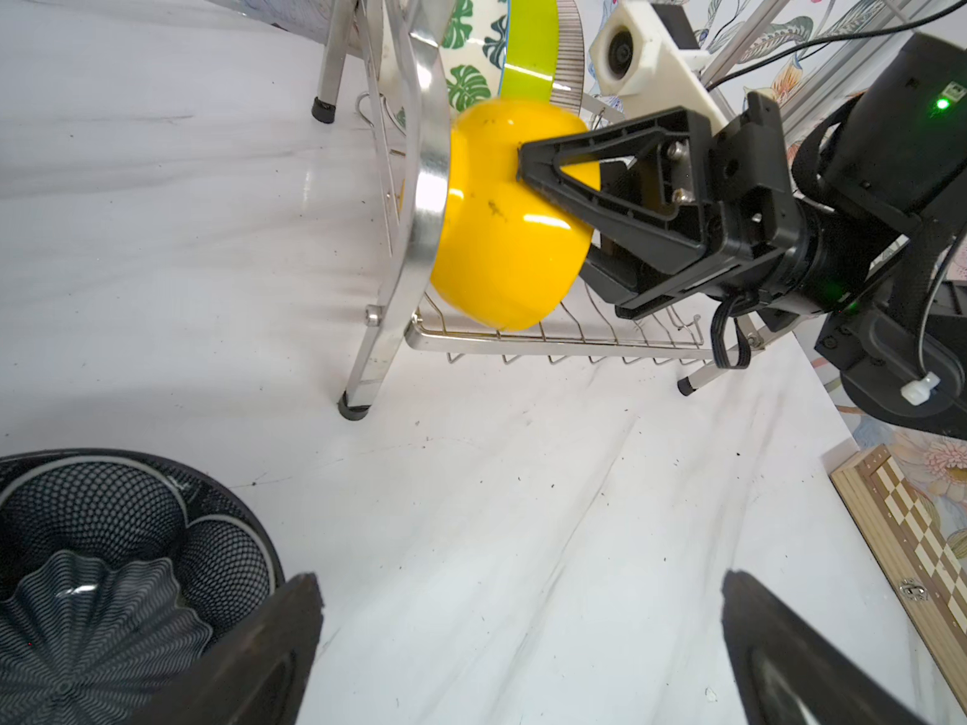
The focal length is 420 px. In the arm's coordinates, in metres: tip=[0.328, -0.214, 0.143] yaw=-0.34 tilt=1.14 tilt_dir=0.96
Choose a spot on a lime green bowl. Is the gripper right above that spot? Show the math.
Lime green bowl: at (530, 51)
Spot straight below the gripper: (370, 639)
Error right in the image ≈ 0.004 m
Error up in the image ≈ 0.255 m
Image right, in the arm's axes = (cos(yaw), sin(yaw)) = (cos(-0.34), sin(-0.34)) = (0.943, -0.333)
Image up, in the arm's axes = (-sin(yaw), cos(yaw)) = (0.333, 0.943)
Move = error right × image right + error up × image up = 0.004 × (0.943, -0.333) + 0.255 × (0.333, 0.943) = (0.089, 0.239) m
Target = tip + move = (0.328, -0.214) + (0.089, 0.239) = (0.417, 0.025) m
Length of the move = √(0.089² + 0.239²) = 0.255 m
Lined up (within 0.02 m)? 0.255 ≥ 0.02, so no
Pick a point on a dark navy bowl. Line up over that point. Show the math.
Dark navy bowl: at (62, 613)
Spot straight below the gripper: (370, 639)
Error right in the image ≈ -0.105 m
Error up in the image ≈ 0.005 m
Image right, in the arm's axes = (cos(yaw), sin(yaw)) = (cos(-0.34), sin(-0.34)) = (0.943, -0.333)
Image up, in the arm's axes = (-sin(yaw), cos(yaw)) = (0.333, 0.943)
Move = error right × image right + error up × image up = -0.105 × (0.943, -0.333) + 0.005 × (0.333, 0.943) = (-0.097, 0.040) m
Target = tip + move = (0.328, -0.214) + (-0.097, 0.040) = (0.231, -0.174) m
Length of the move = √((-0.097)² + 0.040²) = 0.105 m
Already lined up (within 0.02 m)? 0.105 ≥ 0.02, so no
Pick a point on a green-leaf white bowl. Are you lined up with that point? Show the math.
Green-leaf white bowl: at (469, 84)
Spot straight below the gripper: (370, 639)
Error right in the image ≈ -0.020 m (as if seen from straight overhead; perspective puts the point's pixel right of the landing spot)
Error up in the image ≈ 0.238 m
Image right, in the arm's axes = (cos(yaw), sin(yaw)) = (cos(-0.34), sin(-0.34)) = (0.943, -0.333)
Image up, in the arm's axes = (-sin(yaw), cos(yaw)) = (0.333, 0.943)
Move = error right × image right + error up × image up = -0.020 × (0.943, -0.333) + 0.238 × (0.333, 0.943) = (0.060, 0.231) m
Target = tip + move = (0.328, -0.214) + (0.060, 0.231) = (0.388, 0.017) m
Length of the move = √(0.060² + 0.231²) = 0.239 m
Lined up (within 0.02 m)? 0.239 ≥ 0.02, so no
